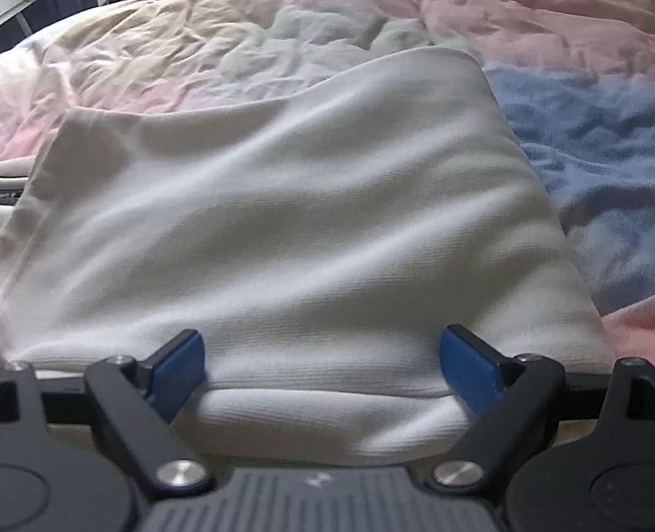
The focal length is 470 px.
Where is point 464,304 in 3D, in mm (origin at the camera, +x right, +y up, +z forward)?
(43, -12, 143)

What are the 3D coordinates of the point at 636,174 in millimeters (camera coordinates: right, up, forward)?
(192, 53, 245)

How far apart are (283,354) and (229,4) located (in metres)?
0.466

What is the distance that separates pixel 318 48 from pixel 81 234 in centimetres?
27.5

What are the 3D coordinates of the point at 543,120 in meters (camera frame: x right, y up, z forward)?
(0.149, 0.097, 0.290)

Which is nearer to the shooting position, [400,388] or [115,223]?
[400,388]

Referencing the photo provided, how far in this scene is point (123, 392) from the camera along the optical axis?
0.080 metres

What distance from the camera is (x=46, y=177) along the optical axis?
0.196 m

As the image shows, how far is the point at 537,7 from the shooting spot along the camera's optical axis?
406 millimetres

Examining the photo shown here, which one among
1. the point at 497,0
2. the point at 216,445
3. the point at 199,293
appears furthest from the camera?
the point at 497,0

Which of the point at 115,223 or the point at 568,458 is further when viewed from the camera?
the point at 115,223

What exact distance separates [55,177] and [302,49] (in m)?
0.253

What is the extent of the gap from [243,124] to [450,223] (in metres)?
0.109

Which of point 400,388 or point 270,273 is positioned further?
point 270,273

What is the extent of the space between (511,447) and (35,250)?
7.73 inches

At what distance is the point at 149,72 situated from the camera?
39.6cm

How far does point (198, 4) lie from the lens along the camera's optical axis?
485 mm

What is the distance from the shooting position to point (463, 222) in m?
0.152

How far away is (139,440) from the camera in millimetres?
66

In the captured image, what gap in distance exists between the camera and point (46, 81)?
1.392 ft

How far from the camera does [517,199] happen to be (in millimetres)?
157

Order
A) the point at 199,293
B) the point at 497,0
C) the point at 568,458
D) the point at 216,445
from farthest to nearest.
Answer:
the point at 497,0
the point at 199,293
the point at 216,445
the point at 568,458

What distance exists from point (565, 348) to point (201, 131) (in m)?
0.175
